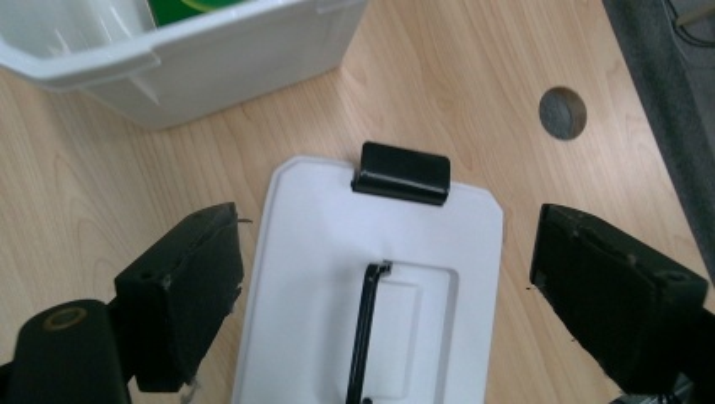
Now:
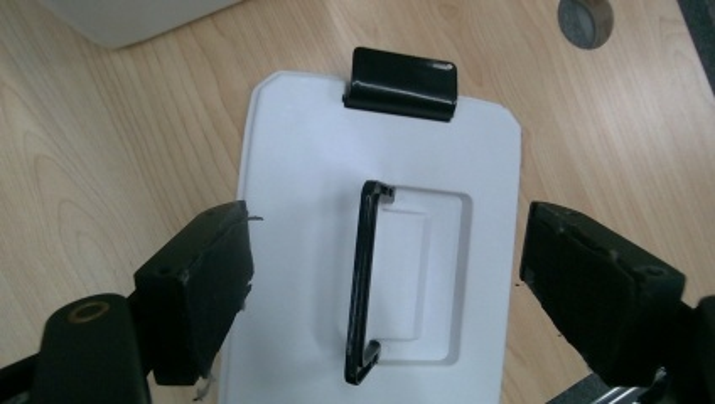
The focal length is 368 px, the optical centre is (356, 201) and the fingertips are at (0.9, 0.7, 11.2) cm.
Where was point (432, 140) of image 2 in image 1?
[427, 222]
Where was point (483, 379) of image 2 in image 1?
out of view
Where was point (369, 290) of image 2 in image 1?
[368, 347]
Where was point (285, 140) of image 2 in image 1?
[300, 218]
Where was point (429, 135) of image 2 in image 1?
[424, 218]
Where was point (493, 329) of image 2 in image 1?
[473, 390]
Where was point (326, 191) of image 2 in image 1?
[332, 264]
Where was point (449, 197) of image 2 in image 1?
[439, 272]
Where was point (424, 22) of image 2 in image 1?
[423, 113]
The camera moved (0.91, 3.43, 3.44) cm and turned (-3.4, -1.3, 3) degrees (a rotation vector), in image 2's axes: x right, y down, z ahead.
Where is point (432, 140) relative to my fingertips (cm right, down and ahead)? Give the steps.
In image 1: (427, 222)
Lens distortion: small
Corrected for the turn = (427, 222) rotated by (3.4, 1.3, -3) degrees = (436, 196)
Shift in y = 196 - 140 = 56 px
Pixels from centre = 196 - 201 = -5 px
Depth = (focal length * move down - pixels from centre * move ahead) / shift = (368 * 3.43 - (-5) * 3.44) / 56 = (1262.24 - (-17.2)) / 56 = 1279.44 / 56 = 22.8 cm
Right of the camera = (x - centre x) * depth / focal length = (432 - 356) * 22.8 / 368 = 4.7 cm
Down from the camera = (y - centre y) * depth / focal length = (140 - 201) * 22.8 / 368 = -3.8 cm
From the fingertips = (right, down, depth) - fingertips = (4.7, -3.8, 22.8) - (0.9, 0.7, 11.2) = (3.8, -4.5, 11.6) cm
Would the fingertips close on that exact spot? no
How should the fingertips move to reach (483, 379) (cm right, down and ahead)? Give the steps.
In image 1: out of view, so can't triangulate
Depth by eye: about 23.2 cm
Right of the camera: about 8.0 cm
Down from the camera: about 11.4 cm
From the fingertips = (right, down, depth) - fingertips = (8.0, 11.4, 23.2) - (0.9, 0.7, 11.2) = (7.1, 10.7, 12.0) cm
Would the fingertips close on that exact spot? no
